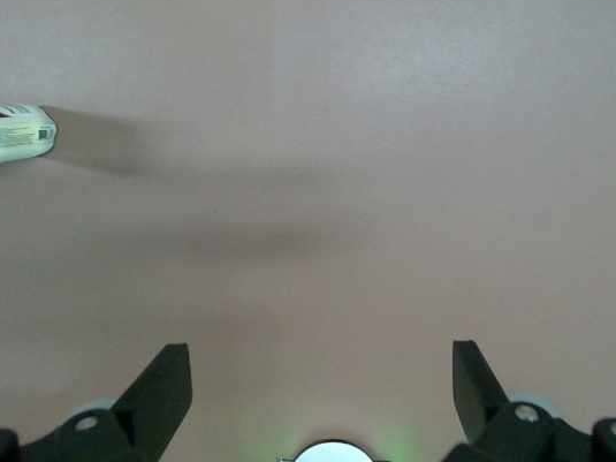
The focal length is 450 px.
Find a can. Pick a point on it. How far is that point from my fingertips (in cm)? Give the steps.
Where the fingertips would meet: at (322, 349), depth ≈ 16.4 cm
Can: at (17, 133), depth ≈ 55.8 cm
Ahead = object depth - fingertip depth = 55.8 - 16.4 = 39.4 cm
Right of the fingertips ≈ -41.1 cm
Down from the fingertips ≈ -12.8 cm
Total distance = √(ahead² + right² + down²) = √(39.4² + (-41.1)² + (-12.8)²) = 58.4 cm
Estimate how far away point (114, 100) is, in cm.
62.9
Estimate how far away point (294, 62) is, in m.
0.617
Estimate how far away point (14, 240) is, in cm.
67.1
